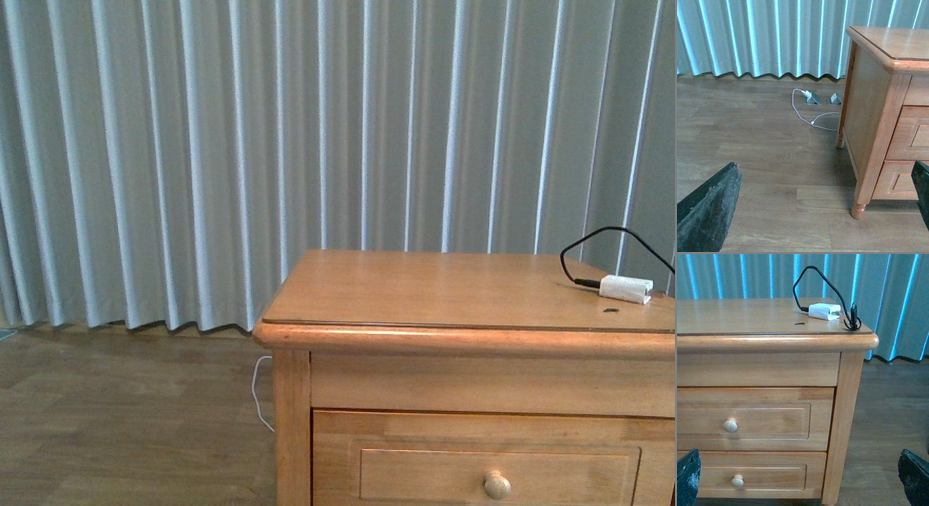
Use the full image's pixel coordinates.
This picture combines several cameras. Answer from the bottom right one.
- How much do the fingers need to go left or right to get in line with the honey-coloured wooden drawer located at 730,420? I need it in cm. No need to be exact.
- Left: 9cm.
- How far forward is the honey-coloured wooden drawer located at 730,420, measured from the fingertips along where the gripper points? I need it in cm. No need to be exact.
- 29cm.
